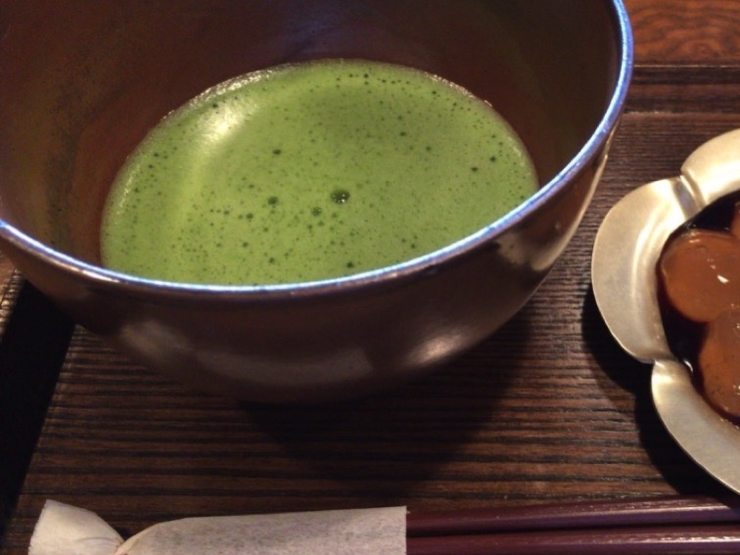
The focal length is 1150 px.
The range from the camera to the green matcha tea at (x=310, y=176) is 301 mm.
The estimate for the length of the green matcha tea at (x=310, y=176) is 111 mm.
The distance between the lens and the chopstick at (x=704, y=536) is 252 mm.
